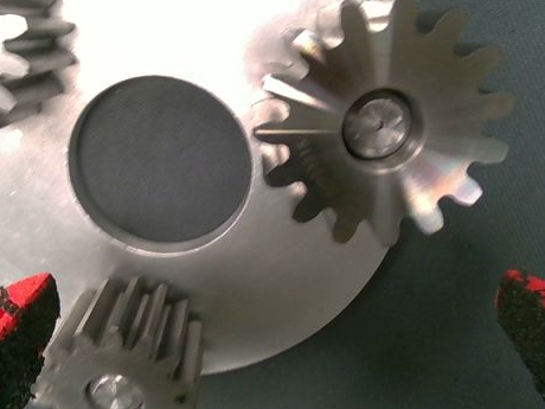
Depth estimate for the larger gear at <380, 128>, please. roughly 3.8 inches
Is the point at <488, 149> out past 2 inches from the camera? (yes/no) yes
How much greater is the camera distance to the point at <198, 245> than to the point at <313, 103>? roughly 1.8 inches
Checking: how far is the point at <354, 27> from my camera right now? roughly 3.4 inches
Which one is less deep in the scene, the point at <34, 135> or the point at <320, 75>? the point at <320, 75>
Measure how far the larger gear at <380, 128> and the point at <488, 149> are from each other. roughly 0.9 inches
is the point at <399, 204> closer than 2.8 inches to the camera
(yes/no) no
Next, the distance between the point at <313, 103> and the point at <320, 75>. roughly 0.2 inches
